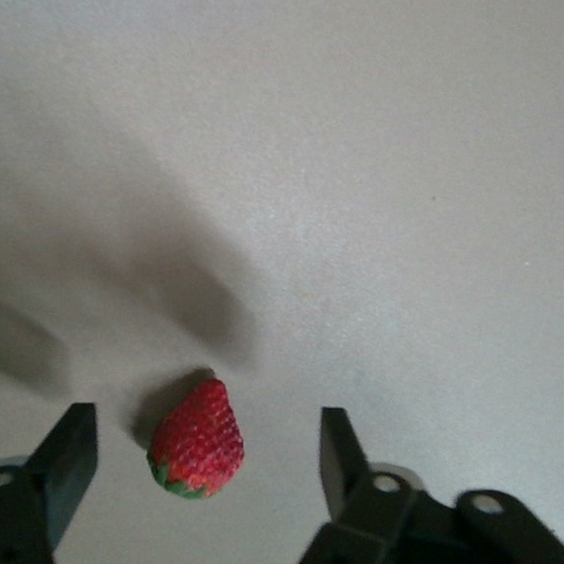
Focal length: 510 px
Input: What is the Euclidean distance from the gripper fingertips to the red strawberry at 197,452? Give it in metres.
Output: 0.005 metres.
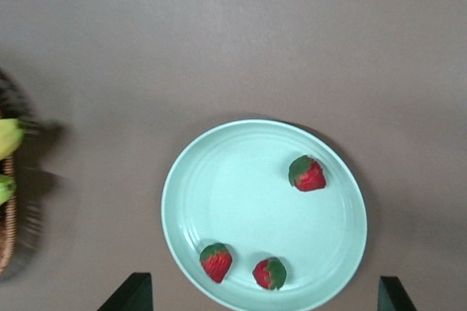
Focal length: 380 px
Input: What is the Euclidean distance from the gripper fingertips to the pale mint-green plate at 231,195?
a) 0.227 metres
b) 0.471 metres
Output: a)
